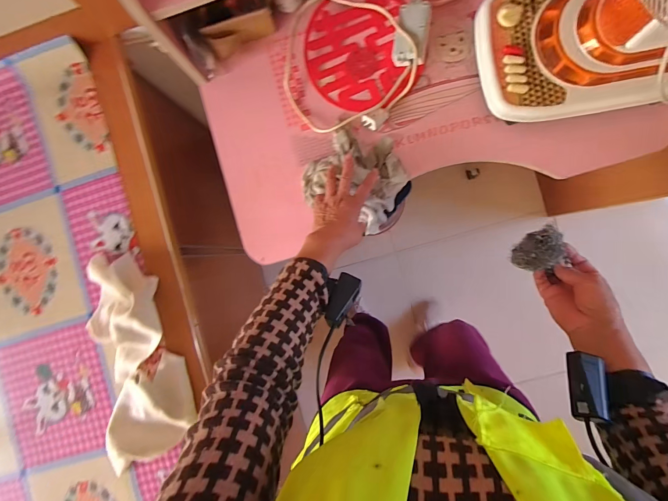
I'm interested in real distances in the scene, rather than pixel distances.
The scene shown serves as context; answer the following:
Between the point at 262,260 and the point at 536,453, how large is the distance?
502 mm

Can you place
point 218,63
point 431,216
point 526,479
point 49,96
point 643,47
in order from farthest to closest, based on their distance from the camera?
point 431,216, point 49,96, point 218,63, point 643,47, point 526,479

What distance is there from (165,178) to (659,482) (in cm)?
82.3

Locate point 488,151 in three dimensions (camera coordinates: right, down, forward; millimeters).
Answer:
(289, -186, 621)

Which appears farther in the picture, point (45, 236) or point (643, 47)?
point (45, 236)

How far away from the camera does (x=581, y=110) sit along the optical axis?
1.802ft

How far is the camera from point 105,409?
0.689 m

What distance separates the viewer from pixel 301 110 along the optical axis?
632 millimetres

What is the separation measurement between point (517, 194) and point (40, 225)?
57.99 inches

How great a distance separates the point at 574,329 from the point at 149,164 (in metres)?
0.780

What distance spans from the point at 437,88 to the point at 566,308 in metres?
0.420

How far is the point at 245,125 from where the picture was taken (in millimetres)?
636

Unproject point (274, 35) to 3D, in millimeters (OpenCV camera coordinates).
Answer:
(-112, -408, 626)

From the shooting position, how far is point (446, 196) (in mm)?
1375

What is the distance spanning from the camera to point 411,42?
568mm

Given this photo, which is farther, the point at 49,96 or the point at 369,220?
the point at 49,96

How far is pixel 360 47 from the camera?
62.2 cm

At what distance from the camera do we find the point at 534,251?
18.93 inches

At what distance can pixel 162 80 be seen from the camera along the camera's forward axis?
88.9cm

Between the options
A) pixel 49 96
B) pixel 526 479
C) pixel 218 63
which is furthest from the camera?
pixel 49 96

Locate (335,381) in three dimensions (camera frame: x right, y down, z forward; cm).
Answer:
(0.2, 28.3, 71.4)

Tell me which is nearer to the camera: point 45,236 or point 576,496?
point 576,496

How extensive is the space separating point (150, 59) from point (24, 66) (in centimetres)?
25.3
